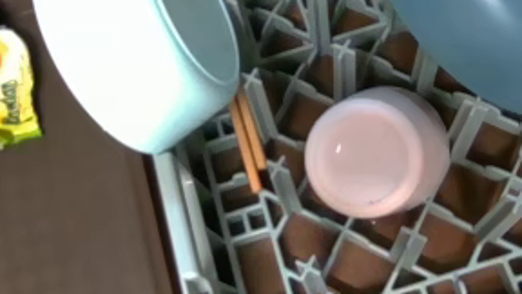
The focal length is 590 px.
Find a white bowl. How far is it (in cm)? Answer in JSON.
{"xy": [129, 4], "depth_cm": 25.0}
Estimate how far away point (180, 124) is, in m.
0.282
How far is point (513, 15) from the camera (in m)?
0.273
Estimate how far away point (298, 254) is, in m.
0.363
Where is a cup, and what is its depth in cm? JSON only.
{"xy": [377, 140], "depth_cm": 28.0}
